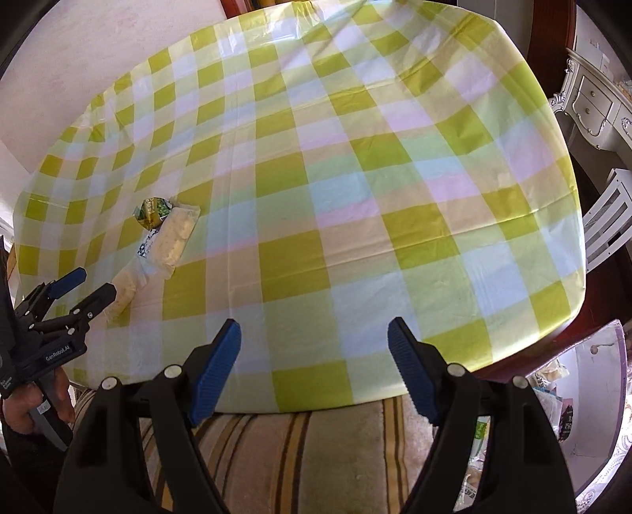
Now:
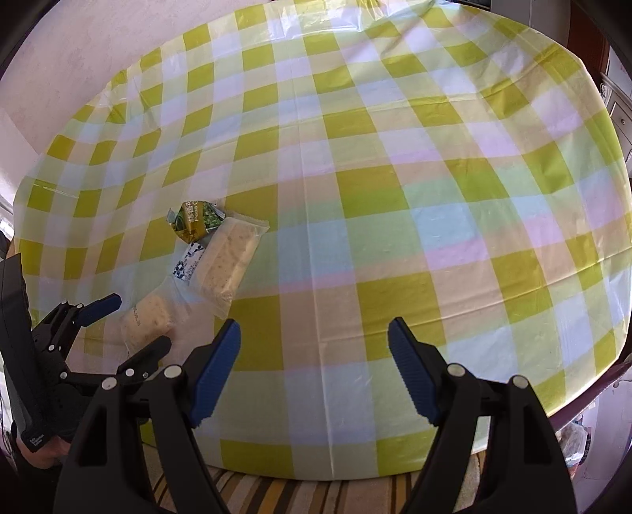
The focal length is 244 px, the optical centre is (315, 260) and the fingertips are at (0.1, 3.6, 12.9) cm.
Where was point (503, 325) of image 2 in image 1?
[392, 271]
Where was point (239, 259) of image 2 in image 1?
[180, 235]
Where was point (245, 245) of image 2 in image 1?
[183, 225]
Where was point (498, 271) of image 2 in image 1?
[389, 224]
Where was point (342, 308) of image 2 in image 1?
[247, 263]
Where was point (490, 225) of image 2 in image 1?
[385, 187]
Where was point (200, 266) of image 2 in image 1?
[154, 244]
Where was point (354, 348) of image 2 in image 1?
[253, 292]
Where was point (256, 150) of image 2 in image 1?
[203, 154]
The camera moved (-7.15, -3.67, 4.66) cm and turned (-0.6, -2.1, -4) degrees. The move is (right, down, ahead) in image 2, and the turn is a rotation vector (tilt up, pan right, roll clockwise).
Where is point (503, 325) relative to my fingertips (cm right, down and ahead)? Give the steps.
Same point in image 1: (392, 271)
Lens distortion: too large to triangulate
Estimated depth ≈ 13.5 cm
Right of the camera ≈ 13.8 cm
Down from the camera ≈ 4.7 cm
From the fingertips = (right, down, depth) - fingertips = (13.8, 4.7, 13.5) - (0.1, 3.6, 12.9) = (13.7, 1.1, 0.6) cm
Between the fingers? no
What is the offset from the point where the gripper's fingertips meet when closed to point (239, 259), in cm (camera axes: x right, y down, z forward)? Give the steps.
Same point in image 1: (180, 235)
Lens distortion: too large to triangulate
Estimated depth ≈ 18.0 cm
Right of the camera = (x - centre x) * depth / focal length = (239 - 315) * 18.0 / 244 = -5.6 cm
Down from the camera = (y - centre y) * depth / focal length = (259 - 260) * 18.0 / 244 = -0.1 cm
From the fingertips = (right, down, depth) - fingertips = (-5.6, -0.1, 18.0) - (0.1, 3.6, 12.9) = (-5.7, -3.7, 5.1) cm
Between the fingers? no
